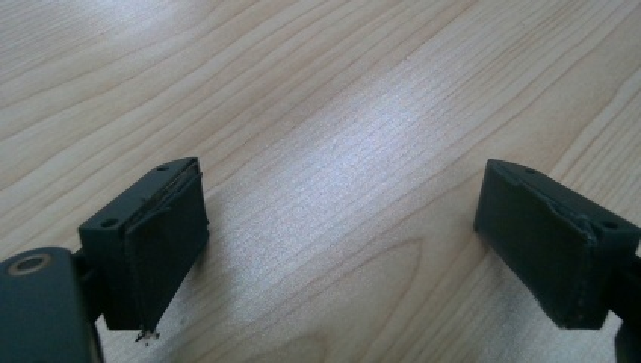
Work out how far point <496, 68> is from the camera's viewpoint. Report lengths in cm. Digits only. 13.1
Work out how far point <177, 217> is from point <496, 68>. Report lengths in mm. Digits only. 130
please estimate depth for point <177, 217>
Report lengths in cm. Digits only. 7.7
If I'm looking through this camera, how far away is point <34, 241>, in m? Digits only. 0.100
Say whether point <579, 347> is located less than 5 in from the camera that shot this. yes
